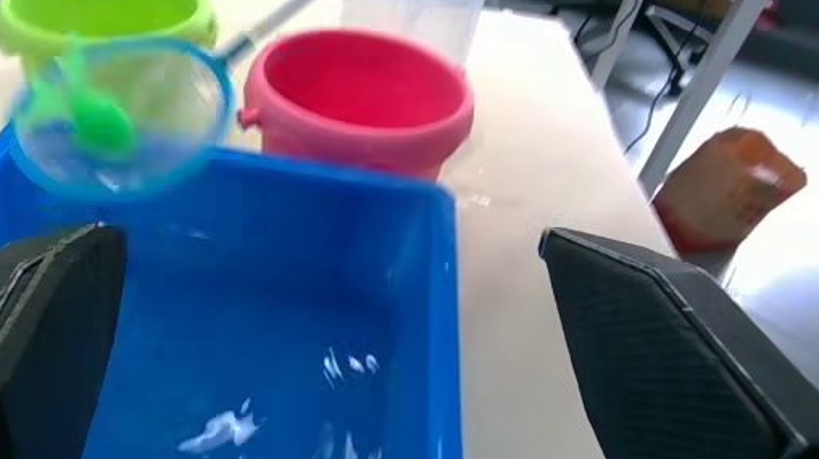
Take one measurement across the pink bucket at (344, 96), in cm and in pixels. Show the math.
Physical span ≈ 10.1 cm
Edges: (248, 81), (473, 118)
Span in pixels = √((473 − 248)² + (118 − 81)²) = 228 px
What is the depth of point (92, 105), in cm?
21.0
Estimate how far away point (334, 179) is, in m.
0.258
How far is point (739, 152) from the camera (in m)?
1.337
